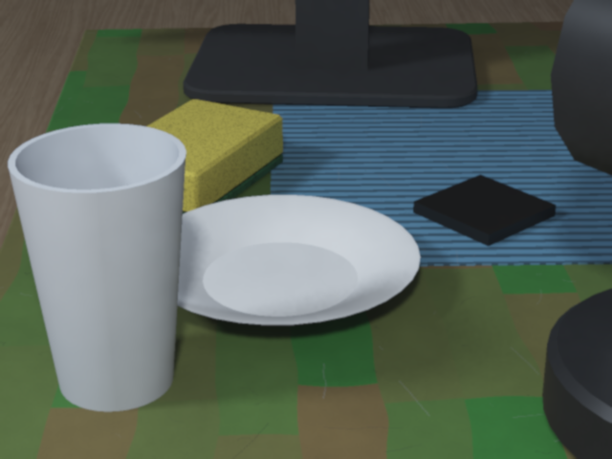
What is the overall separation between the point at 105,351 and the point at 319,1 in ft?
1.492

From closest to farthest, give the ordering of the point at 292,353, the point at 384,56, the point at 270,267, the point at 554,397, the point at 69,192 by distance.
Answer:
the point at 69,192 < the point at 554,397 < the point at 292,353 < the point at 270,267 < the point at 384,56

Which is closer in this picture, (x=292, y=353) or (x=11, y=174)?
(x=11, y=174)

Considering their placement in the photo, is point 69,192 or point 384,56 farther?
point 384,56

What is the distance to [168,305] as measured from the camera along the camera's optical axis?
1.827 ft

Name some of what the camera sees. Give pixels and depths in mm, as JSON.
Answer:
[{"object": "tile", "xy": [484, 209], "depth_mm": 735}, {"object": "plate", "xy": [291, 259], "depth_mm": 687}]

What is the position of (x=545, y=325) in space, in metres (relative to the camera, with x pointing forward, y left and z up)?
(0.632, -0.122, -0.049)

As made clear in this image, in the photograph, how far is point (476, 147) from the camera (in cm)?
83.9

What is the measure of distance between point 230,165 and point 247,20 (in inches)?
99.99

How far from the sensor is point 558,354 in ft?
1.781

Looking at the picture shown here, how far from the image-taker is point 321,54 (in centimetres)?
95.0

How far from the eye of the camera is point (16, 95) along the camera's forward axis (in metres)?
2.747

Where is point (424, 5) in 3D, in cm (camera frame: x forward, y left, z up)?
(336.0, -31.8, 60.4)

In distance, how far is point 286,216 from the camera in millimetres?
717

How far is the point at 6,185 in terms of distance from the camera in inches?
90.99

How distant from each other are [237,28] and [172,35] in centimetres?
6.0

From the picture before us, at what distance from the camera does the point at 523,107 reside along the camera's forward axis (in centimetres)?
90.7

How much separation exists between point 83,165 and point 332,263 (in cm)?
16.6
